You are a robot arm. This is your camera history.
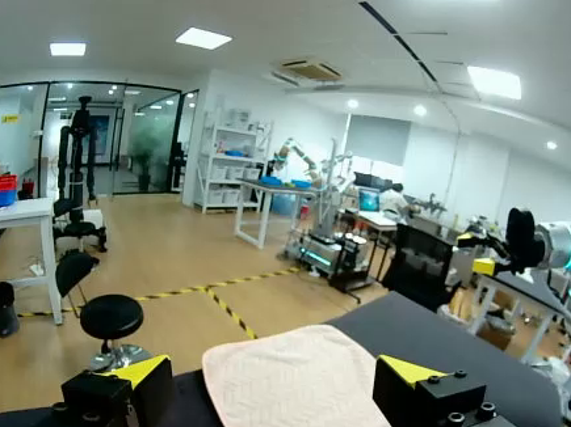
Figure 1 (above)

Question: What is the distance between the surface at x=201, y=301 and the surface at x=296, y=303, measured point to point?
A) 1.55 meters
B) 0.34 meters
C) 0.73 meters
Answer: C

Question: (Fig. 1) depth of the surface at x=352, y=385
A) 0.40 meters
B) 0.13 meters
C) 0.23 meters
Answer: A

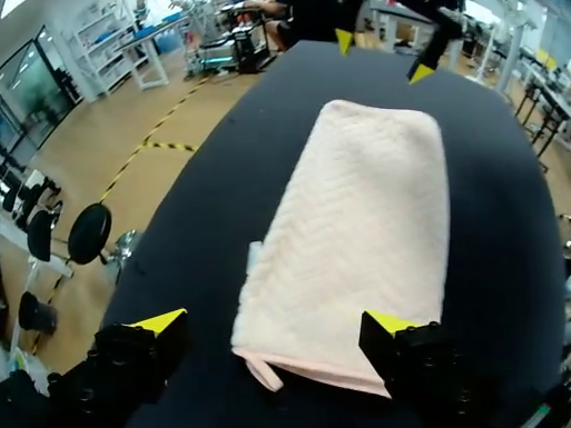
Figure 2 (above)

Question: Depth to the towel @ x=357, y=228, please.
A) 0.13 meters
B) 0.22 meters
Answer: B

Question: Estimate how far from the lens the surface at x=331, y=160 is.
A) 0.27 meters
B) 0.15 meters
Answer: A

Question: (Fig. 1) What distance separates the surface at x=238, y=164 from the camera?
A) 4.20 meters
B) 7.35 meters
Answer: A

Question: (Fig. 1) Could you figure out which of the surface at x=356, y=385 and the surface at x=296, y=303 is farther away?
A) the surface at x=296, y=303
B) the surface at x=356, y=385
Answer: A

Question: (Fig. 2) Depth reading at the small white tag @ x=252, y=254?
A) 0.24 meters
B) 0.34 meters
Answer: A

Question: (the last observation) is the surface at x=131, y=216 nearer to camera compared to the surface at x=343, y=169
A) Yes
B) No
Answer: B

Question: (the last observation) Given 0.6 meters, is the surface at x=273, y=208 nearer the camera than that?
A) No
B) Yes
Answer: B

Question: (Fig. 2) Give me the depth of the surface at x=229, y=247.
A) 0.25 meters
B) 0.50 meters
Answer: A

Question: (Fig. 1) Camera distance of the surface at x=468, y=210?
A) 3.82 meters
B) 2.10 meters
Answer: A

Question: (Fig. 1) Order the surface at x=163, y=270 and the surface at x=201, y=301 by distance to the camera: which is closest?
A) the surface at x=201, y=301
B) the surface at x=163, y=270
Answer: A

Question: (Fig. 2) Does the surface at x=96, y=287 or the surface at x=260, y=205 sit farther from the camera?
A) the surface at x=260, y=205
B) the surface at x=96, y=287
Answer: B

